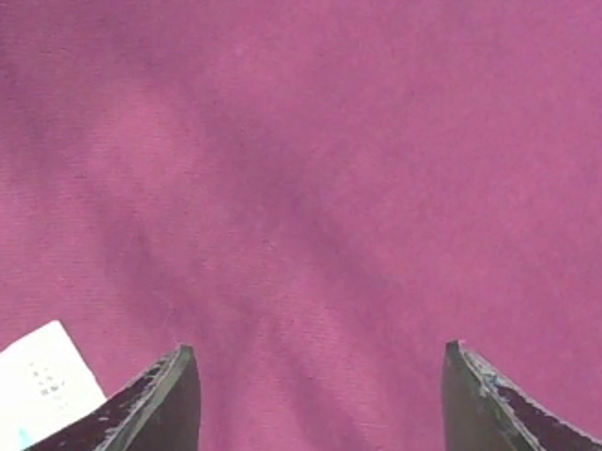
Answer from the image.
- Distance of point (x=520, y=313) from the lens?
A. 12.4 inches
B. 27.2 inches
- A
- Point (x=13, y=87) is further than point (x=102, y=427) by how much?
A. 12.2 inches
B. 7.8 inches
C. 19.2 inches
- B
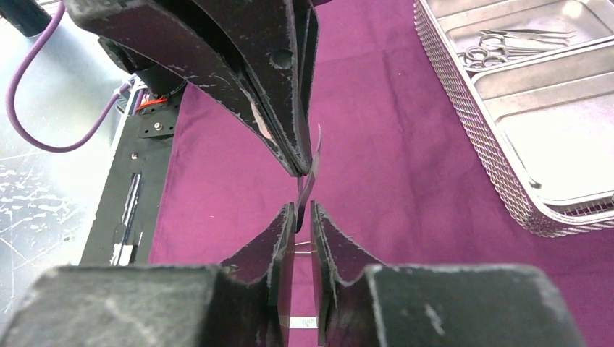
- Distance of point (x=366, y=32) from the lens?
A. 8.8 inches
B. 12.7 inches
C. 18.3 inches
- C
- Point (x=30, y=174) is further than point (x=531, y=145) by how much?
A. 8.1 inches
B. 3.6 inches
C. 12.1 inches
D. 5.4 inches
- D
